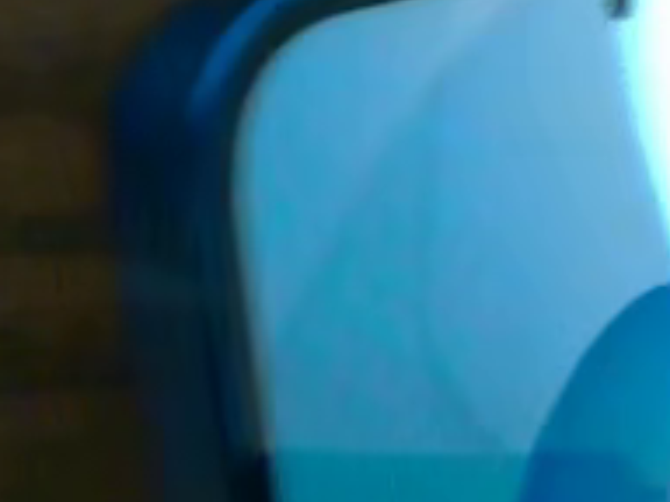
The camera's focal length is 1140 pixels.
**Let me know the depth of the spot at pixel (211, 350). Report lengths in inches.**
Around 3 in

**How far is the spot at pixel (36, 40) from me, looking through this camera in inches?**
Around 3 in

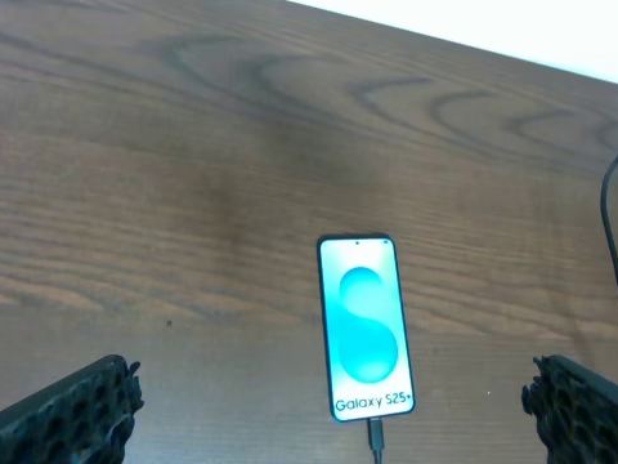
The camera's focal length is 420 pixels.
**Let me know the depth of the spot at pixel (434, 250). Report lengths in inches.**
Around 16 in

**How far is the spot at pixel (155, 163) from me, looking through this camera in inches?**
Around 15 in

